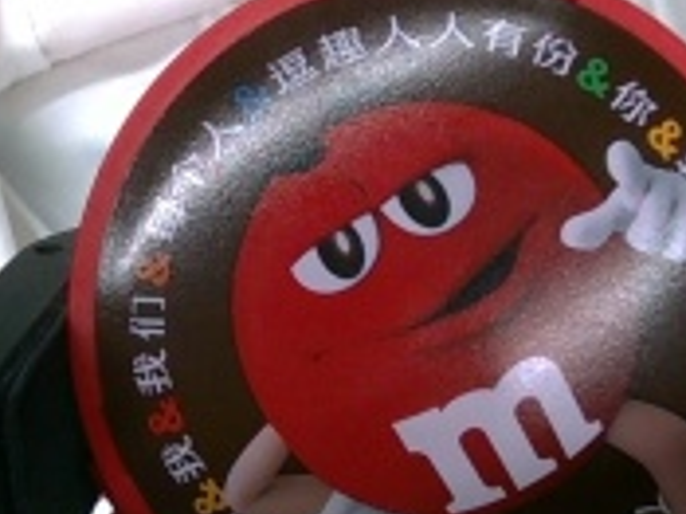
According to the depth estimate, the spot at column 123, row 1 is 24 cm from the camera.
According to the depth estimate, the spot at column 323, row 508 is 8 cm from the camera.
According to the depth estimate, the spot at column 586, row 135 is 7 cm from the camera.
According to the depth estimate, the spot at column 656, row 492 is 7 cm from the camera.
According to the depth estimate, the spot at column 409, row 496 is 8 cm from the camera.
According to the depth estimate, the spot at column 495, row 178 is 7 cm from the camera.
